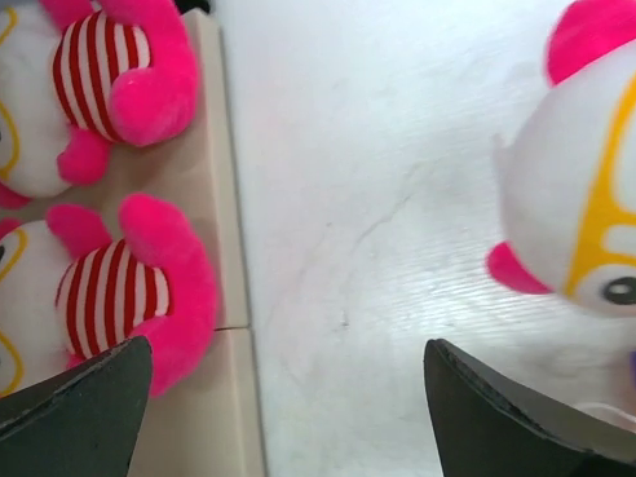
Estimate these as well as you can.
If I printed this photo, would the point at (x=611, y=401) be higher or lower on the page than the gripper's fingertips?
lower
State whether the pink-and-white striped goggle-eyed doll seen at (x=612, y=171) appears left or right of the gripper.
right
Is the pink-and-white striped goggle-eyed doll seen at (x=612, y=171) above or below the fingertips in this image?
above
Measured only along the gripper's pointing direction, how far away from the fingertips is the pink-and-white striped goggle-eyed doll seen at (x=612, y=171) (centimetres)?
6.7 centimetres
